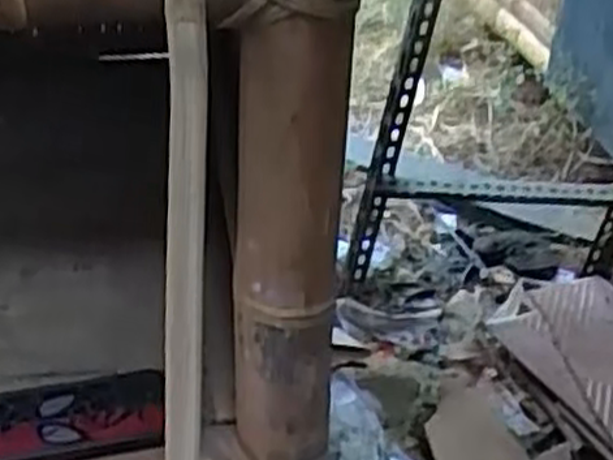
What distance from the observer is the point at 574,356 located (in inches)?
51.84

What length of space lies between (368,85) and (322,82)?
1.508 m

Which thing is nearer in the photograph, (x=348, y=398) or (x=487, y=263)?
(x=348, y=398)

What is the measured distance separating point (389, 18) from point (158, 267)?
1371 mm

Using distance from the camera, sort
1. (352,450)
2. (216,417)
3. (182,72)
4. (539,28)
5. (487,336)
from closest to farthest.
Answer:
(182,72) < (216,417) < (352,450) < (487,336) < (539,28)

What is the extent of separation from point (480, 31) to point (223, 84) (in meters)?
1.563

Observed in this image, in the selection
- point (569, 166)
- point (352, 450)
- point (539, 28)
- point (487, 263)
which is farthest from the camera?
point (539, 28)

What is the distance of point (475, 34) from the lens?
7.131 feet

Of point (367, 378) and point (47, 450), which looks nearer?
point (47, 450)

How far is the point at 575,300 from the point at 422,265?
0.765ft

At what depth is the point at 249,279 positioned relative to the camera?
28.02 inches

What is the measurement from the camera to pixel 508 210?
1.574 m

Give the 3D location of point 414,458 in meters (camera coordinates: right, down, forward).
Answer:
(0.125, 0.264, 1.148)

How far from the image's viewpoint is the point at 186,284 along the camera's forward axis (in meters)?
0.708

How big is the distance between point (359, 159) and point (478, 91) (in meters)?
0.387

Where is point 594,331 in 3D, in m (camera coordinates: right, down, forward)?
(0.393, 0.138, 1.346)

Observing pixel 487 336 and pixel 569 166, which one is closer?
pixel 487 336

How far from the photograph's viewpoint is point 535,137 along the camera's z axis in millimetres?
1769

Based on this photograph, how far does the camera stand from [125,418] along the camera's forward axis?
795 mm

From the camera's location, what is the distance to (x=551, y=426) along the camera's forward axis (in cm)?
122.2

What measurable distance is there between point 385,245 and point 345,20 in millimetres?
1004

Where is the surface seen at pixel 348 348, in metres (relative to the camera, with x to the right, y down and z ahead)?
(0.053, 0.152, 1.262)

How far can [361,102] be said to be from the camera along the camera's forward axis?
2022mm
